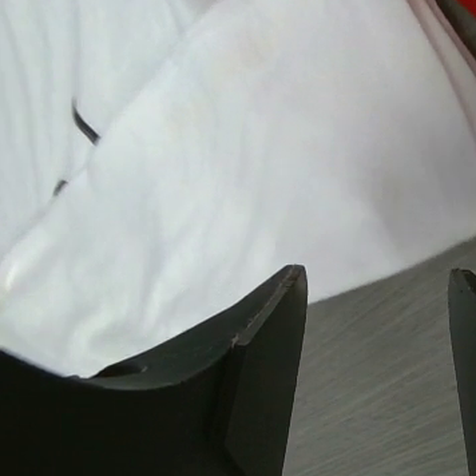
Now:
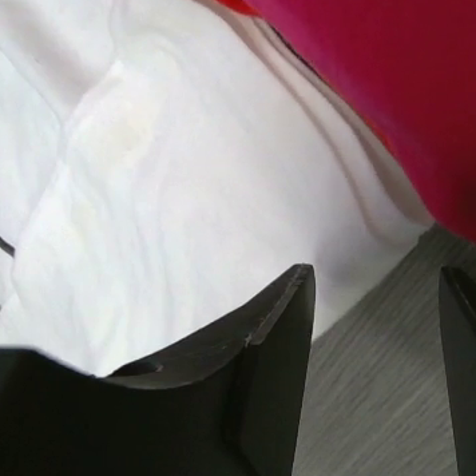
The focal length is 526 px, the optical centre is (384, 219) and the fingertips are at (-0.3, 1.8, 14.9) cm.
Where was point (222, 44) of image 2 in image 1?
out of view
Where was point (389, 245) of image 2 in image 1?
out of view
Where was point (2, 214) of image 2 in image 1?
[86, 96]
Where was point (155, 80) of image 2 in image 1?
[293, 7]
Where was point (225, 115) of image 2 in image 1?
[361, 57]
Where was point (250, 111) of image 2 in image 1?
[388, 60]
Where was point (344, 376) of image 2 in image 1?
[414, 305]
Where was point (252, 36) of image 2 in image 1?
out of view
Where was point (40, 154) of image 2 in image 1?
[140, 46]
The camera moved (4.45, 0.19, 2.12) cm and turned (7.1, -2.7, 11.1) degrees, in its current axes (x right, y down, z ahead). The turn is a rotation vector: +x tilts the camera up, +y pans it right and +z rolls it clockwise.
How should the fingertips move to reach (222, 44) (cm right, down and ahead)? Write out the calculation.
Same point in image 1: out of view, so can't triangulate
Depth: about 16.6 cm
Right of the camera = (x - centre x) * depth / focal length = (222 - 384) * 16.6 / 526 = -5.1 cm
Down from the camera = (y - centre y) * depth / focal length = (44 - 219) * 16.6 / 526 = -5.5 cm
From the fingertips = (right, down, depth) - fingertips = (-5.1, -5.5, 16.6) - (-0.3, 1.8, 14.9) = (-4.8, -7.3, 1.7) cm
Between the fingers? no
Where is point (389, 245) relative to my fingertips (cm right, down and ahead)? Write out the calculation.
Same point in image 1: out of view, so can't triangulate
Depth: about 15.8 cm
Right of the camera = (x - centre x) * depth / focal length = (389 - 384) * 15.8 / 526 = 0.2 cm
Down from the camera = (y - centre y) * depth / focal length = (245 - 219) * 15.8 / 526 = 0.8 cm
From the fingertips = (right, down, depth) - fingertips = (0.2, 0.8, 15.8) - (-0.3, 1.8, 14.9) = (0.5, -1.0, 0.9) cm
Between the fingers? maybe
